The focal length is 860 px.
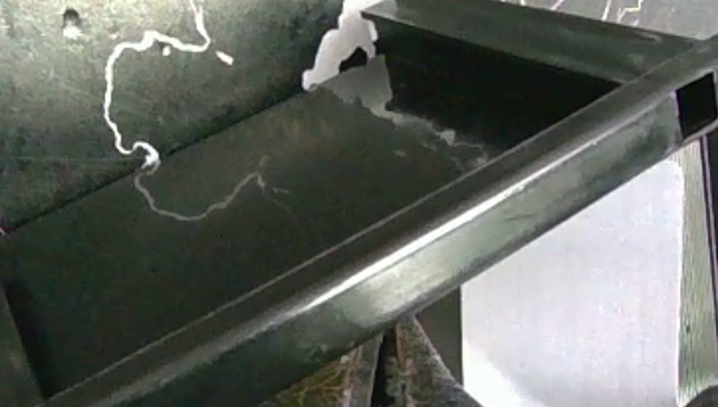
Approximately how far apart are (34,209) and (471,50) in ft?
0.26

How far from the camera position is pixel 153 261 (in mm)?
126

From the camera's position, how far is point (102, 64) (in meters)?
0.15

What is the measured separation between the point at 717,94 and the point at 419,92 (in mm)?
59

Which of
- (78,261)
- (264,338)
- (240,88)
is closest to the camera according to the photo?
(264,338)

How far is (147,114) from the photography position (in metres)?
0.15

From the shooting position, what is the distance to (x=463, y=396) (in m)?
0.10

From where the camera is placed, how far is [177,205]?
0.14 metres

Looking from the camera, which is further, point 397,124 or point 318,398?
point 397,124

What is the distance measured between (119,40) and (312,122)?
1.40 inches

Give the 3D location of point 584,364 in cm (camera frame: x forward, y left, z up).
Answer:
(16.3, -4.3, -3.1)

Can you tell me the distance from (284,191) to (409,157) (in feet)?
0.07

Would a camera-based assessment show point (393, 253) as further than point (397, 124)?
No

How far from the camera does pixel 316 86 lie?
16.6 cm

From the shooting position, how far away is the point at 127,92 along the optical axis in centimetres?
15.1

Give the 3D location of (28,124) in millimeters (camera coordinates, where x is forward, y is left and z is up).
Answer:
(145, 55, 13)

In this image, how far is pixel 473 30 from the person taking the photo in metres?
0.15

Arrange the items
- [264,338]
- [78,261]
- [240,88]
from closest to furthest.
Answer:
1. [264,338]
2. [78,261]
3. [240,88]

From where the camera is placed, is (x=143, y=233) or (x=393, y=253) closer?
(x=393, y=253)

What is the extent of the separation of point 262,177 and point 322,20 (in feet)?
0.13

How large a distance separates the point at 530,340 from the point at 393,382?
0.06 meters

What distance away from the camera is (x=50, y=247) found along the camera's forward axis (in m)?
0.14

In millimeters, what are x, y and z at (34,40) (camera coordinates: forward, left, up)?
(142, 53, 26)
